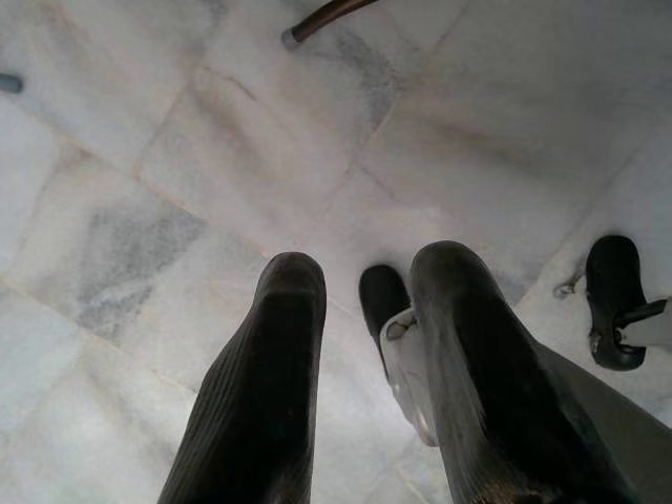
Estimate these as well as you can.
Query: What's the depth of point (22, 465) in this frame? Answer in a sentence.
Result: In camera coordinates, point (22, 465) has a depth of 27.6 inches.
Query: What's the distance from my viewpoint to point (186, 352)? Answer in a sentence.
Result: By my estimate, point (186, 352) is 26.3 inches from the camera.
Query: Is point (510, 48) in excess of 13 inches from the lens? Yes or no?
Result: yes
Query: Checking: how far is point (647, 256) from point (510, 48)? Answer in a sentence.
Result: distance from point (647, 256) to point (510, 48) is roughly 14.5 inches
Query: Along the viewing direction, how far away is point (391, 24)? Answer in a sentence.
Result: Point (391, 24) sits 25.2 inches from the camera.
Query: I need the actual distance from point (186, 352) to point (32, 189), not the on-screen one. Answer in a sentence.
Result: The Euclidean distance from point (186, 352) to point (32, 189) measures 14.0 inches.
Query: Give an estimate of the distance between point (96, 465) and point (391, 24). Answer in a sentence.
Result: Going straight from point (96, 465) to point (391, 24) covers 33.1 inches.
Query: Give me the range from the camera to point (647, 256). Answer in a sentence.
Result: Point (647, 256) sits 24.5 inches from the camera.
